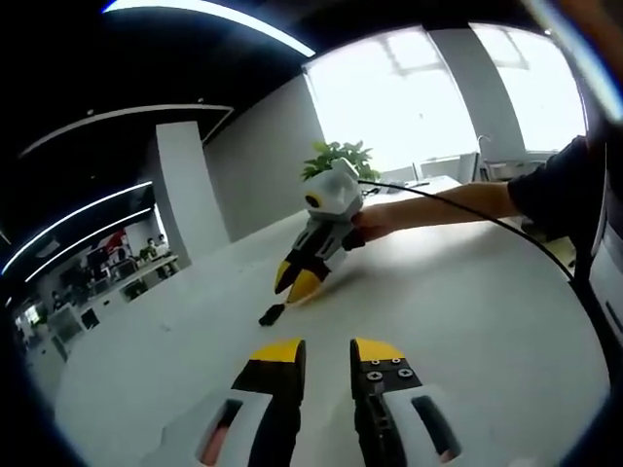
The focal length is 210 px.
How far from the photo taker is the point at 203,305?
32.4cm

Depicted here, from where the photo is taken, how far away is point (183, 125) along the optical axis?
2389mm

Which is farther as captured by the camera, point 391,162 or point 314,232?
point 391,162

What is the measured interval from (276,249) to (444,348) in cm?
51.6

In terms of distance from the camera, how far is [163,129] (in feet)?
6.824

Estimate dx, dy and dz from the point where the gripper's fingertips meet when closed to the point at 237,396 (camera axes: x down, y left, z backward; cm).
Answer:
(0.2, 2.6, 7.3)

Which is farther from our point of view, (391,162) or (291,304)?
(391,162)

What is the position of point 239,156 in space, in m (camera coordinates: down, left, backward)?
(-1.494, 1.375, -3.116)

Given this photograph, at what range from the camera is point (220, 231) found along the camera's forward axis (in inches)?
122.89

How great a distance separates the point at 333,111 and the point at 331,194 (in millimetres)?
2654

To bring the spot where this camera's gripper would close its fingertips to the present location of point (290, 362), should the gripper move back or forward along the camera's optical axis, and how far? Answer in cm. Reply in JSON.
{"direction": "back", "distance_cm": 4.4}

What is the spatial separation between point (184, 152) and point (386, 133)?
2.971 meters

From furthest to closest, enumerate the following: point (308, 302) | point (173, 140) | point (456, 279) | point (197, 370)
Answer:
point (173, 140) → point (308, 302) → point (456, 279) → point (197, 370)

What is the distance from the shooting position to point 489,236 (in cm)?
26.2

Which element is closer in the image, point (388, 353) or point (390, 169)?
point (388, 353)

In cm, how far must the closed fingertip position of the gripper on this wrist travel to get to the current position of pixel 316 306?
12.4

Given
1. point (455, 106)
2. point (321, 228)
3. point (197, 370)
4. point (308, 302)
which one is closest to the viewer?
point (197, 370)

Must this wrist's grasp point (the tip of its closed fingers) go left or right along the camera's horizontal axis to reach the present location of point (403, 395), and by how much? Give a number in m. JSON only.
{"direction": "right", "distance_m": 0.032}

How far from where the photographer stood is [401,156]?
2186 mm

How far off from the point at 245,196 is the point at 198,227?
1009 millimetres

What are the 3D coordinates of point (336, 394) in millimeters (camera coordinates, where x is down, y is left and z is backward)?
(109, -12, -118)

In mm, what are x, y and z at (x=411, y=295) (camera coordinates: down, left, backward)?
(59, -102, -210)

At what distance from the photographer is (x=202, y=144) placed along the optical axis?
11.014 ft

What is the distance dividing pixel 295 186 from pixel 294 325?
112.45 inches

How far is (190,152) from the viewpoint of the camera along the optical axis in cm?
257.6

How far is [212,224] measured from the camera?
2.991 m

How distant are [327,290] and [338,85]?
283.8cm
